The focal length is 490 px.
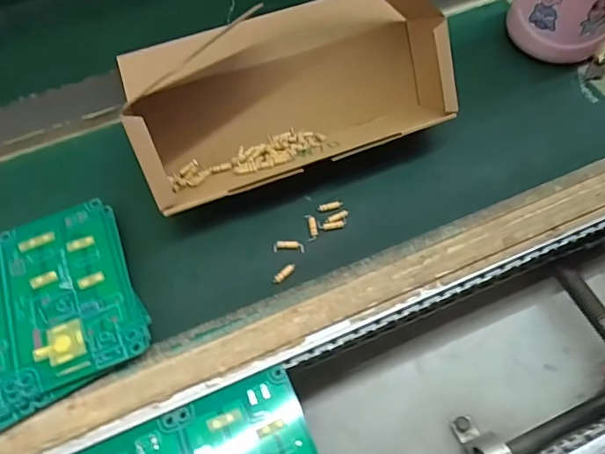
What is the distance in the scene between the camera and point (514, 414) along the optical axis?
1.455 ft

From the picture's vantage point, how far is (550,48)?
0.472 m

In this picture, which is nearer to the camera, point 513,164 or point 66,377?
point 66,377

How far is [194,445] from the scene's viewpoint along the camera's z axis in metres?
0.348

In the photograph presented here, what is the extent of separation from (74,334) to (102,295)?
34 mm

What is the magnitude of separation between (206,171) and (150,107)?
70mm

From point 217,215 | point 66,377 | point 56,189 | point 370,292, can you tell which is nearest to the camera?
point 66,377

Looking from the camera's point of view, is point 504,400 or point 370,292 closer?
point 370,292

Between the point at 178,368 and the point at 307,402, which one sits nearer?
the point at 178,368

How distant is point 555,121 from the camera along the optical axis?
0.465 metres

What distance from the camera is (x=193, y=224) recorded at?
1.394 feet

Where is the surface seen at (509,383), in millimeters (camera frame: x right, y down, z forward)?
(197, 148, 462)

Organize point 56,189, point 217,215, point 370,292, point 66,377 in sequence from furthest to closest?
point 56,189
point 217,215
point 370,292
point 66,377

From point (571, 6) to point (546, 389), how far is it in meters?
0.351

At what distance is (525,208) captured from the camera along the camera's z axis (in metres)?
0.416

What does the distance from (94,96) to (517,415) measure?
47.8 cm

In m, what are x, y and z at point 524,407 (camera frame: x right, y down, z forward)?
(0.204, 0.166, 0.447)

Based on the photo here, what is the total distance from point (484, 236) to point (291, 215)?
163 millimetres

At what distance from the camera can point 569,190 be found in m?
0.422

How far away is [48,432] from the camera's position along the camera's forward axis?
0.346m

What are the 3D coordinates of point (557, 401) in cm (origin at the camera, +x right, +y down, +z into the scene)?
(23.7, 16.2, 45.0)

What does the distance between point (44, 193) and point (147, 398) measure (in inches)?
9.57

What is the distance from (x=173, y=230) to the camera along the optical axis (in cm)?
42.4
